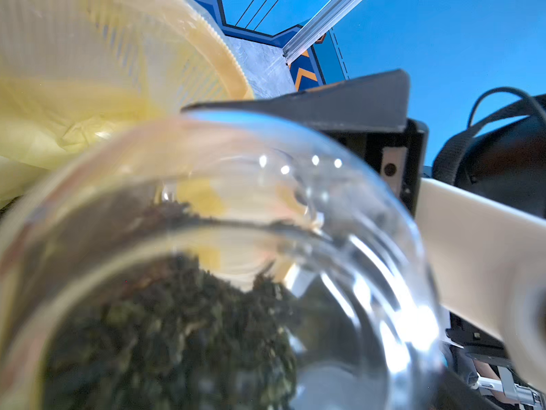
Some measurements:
<question>How far off is the spot at pixel (113, 61) from whoever took this picture in millimeters? Leave out the unit.</question>
<answer>165</answer>
<question>Does the spot at pixel (269, 60) appear deeper in the image than the spot at pixel (4, 97)?</question>
<answer>Yes.</answer>
<question>How far off is the spot at pixel (135, 49) from whoever took this picture in millimeters? Leave out the unit.</question>
<answer>161</answer>
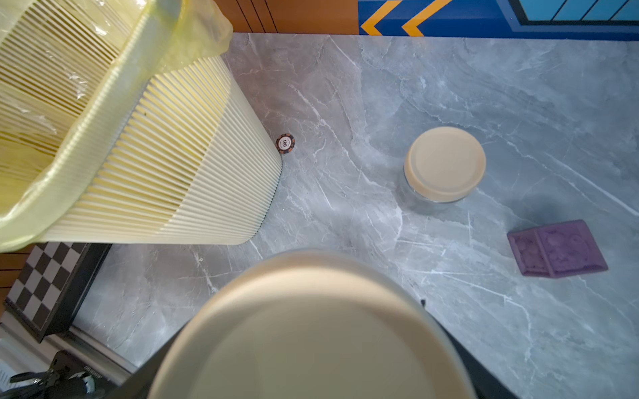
<question>How far off is the spot at pixel (124, 71) from whoever took this picture in millimeters? Leave out the unit.</question>
<answer>135</answer>
<question>Does the spot at pixel (224, 111) appear deeper in the image than the spot at pixel (528, 194)?</question>
<answer>No.</answer>
<question>How far off is the spot at pixel (344, 26) from whoever took this picture in millimeters? Leave out the unit.</question>
<answer>488</answer>
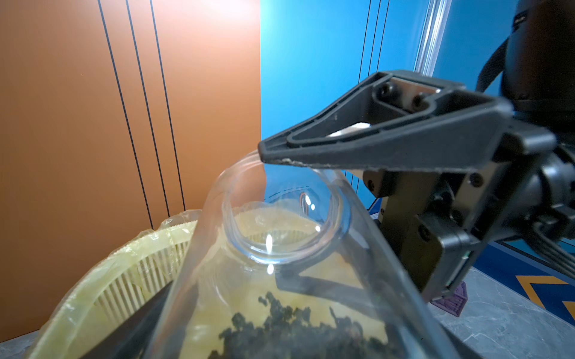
<question>How far off is the spot at pixel (135, 107) from whoever took this picture in millimeters? Leave out the unit.</question>
<answer>383</answer>
<question>Does the spot at pixel (191, 175) appear deeper in the image than the spot at pixel (193, 36)?</question>
<answer>Yes.</answer>
<question>How far off is the spot at pixel (384, 161) from whoever took this picture in millimeters? Leave out the unit.</question>
<answer>69</answer>
